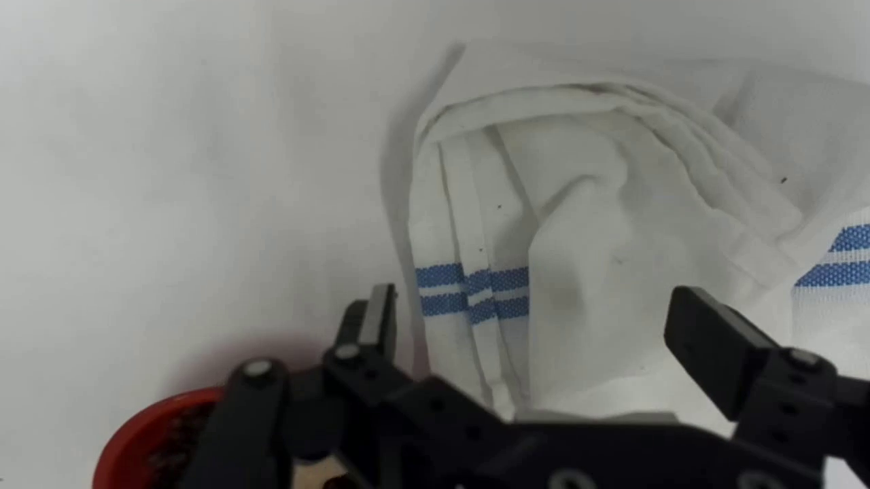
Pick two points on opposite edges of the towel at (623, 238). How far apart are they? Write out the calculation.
Physical span ~ 16.4 cm
Endpoints: (408, 224), (829, 253)
Span in the image = sqrt((829 - 408)**2 + (253 - 224)**2) = 422 px
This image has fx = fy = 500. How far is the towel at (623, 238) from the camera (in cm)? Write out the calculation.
Depth = focal length * physical span / span in the image = 500 * 16.4 / 422 = 19.4 cm
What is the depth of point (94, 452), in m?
0.294
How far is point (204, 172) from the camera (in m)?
0.226
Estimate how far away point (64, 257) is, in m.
0.247
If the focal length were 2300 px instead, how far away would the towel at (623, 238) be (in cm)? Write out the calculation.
Depth = focal length * physical span / span in the image = 2300 * 16.4 / 422 = 89.4 cm
